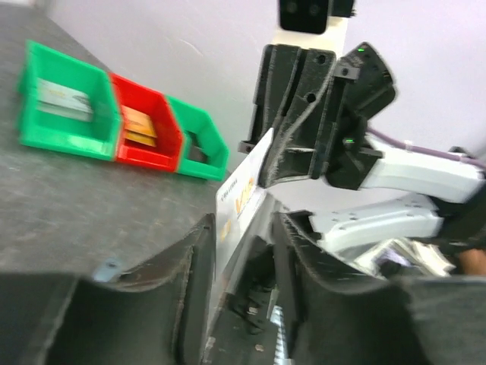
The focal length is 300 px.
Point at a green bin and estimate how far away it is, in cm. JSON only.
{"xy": [83, 74], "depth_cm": 51.8}
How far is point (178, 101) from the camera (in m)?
0.650
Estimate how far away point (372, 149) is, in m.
0.361
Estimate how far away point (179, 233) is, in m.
0.498
